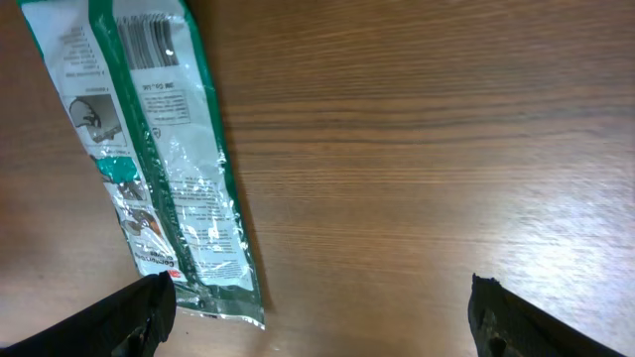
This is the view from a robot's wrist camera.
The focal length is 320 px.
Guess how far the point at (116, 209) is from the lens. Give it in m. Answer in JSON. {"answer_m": 0.296}
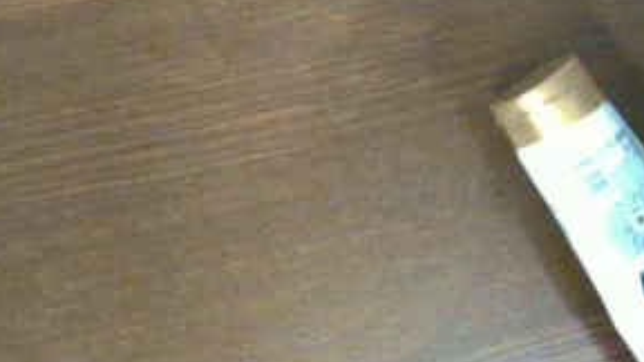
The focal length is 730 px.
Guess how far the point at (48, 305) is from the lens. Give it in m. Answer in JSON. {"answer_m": 0.366}
